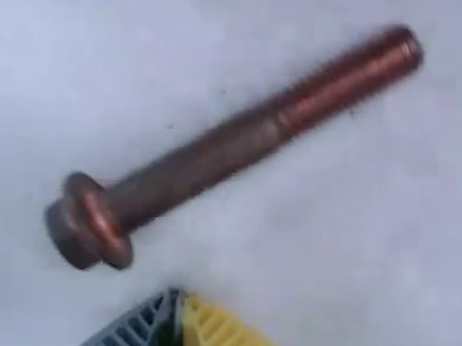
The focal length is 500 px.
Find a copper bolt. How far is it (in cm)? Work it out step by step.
Pixel: (231, 151)
Edges: (53, 241), (387, 88)
Apparent span = sqrt((387 - 53)^2 + (241 - 88)^2) = 367 px
Actual span: about 8.5 cm
Depth = focal length * actual span / apparent span = 500 * 8.5 / 367 = 11.6 cm
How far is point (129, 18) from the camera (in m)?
0.11
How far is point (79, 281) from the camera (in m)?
0.13
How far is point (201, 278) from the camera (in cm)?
13.1
